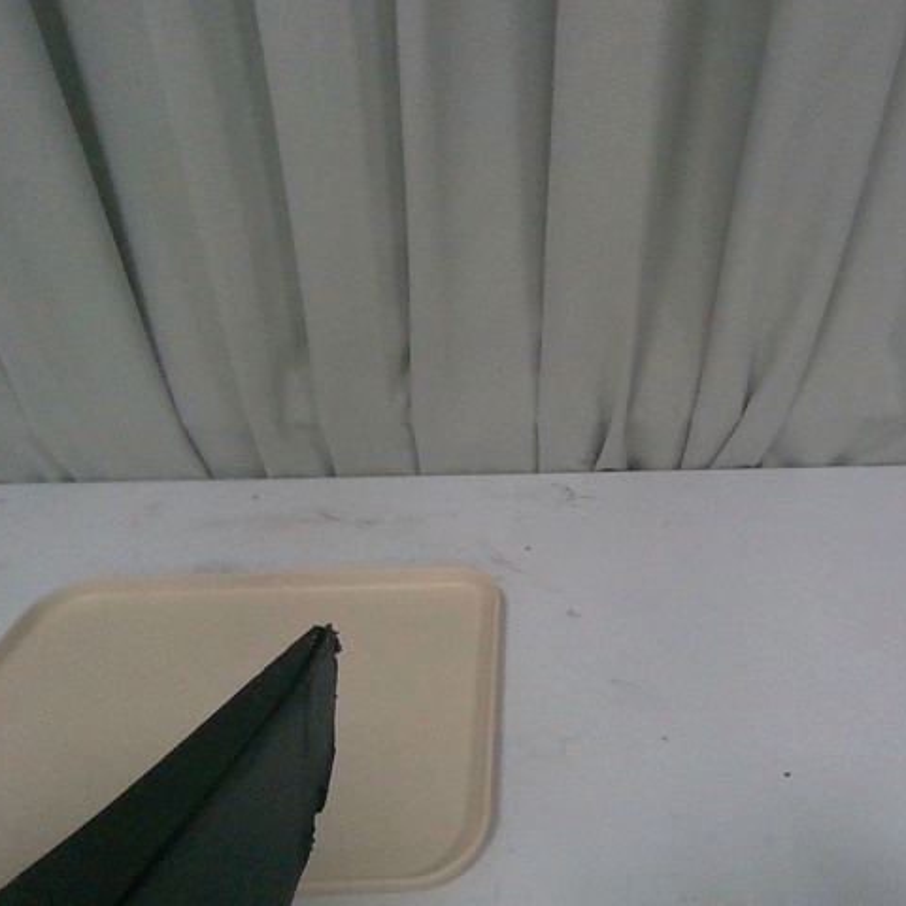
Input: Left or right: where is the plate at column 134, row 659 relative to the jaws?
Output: Left
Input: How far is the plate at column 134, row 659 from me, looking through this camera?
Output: Roughly 17.8 inches
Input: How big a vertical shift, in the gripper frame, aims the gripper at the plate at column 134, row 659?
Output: Down by 10.2 inches
